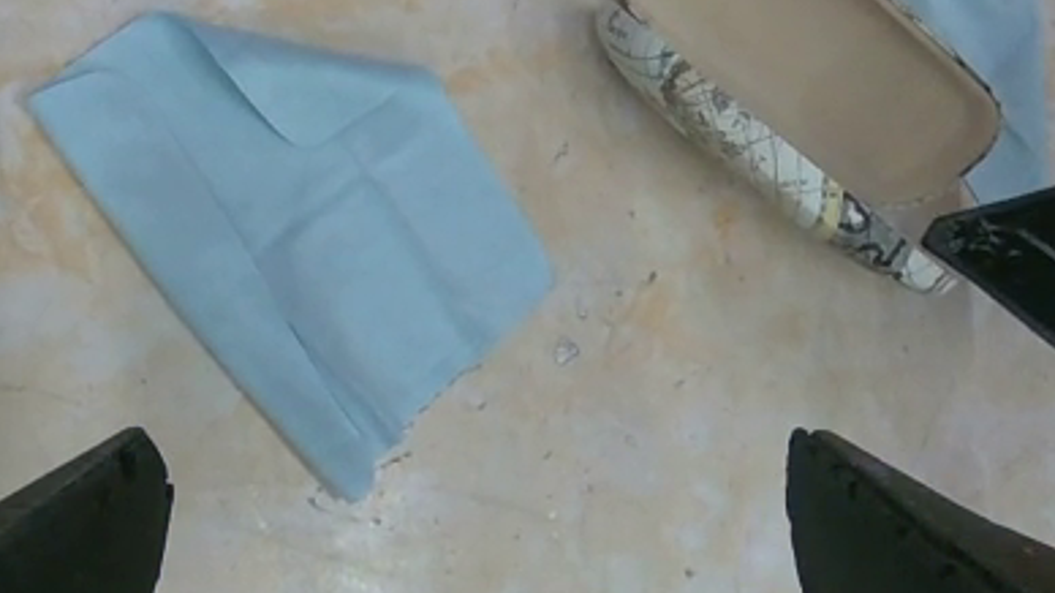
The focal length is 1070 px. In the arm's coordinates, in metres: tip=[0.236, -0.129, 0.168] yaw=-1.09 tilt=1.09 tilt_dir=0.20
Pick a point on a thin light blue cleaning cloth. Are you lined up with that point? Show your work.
Thin light blue cleaning cloth: at (308, 199)
Where the gripper would land if it went straight down: (209, 470)
Offset right in the image: about 0.025 m
Offset up in the image: about 0.077 m
Image right, in the arm's axes = (cos(yaw), sin(yaw)) = (cos(-1.09), sin(-1.09)) = (0.462, -0.887)
Image up, in the arm's axes = (-sin(yaw), cos(yaw)) = (0.887, 0.462)
Move = offset right * image right + offset up * image up = 0.025 * (0.462, -0.887) + 0.077 * (0.887, 0.462) = (0.080, 0.013) m
Target = tip + move = (0.236, -0.129) + (0.080, 0.013) = (0.316, -0.116) m
Length of the move = sqrt(0.080^2 + 0.013^2) = 0.081 m
Lined up (within 0.02 m)? 0.081 >= 0.02, so no
